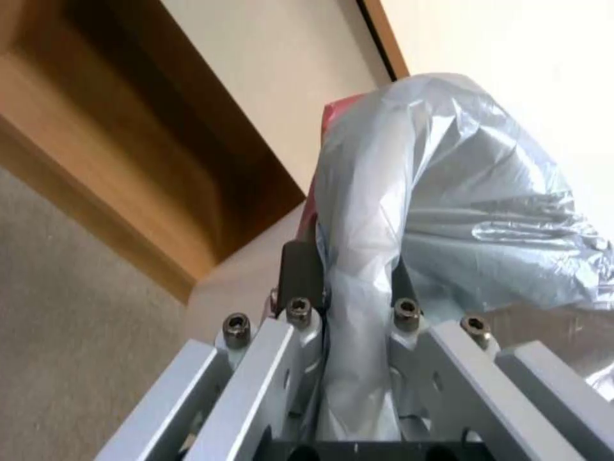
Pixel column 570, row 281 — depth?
14.6 cm

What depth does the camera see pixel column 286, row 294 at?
10.4 cm

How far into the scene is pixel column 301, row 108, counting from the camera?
34.1 cm

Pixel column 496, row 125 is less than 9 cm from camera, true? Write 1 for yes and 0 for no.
0

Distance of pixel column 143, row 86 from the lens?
54.1 cm

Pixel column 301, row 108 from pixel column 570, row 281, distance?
26.3 cm

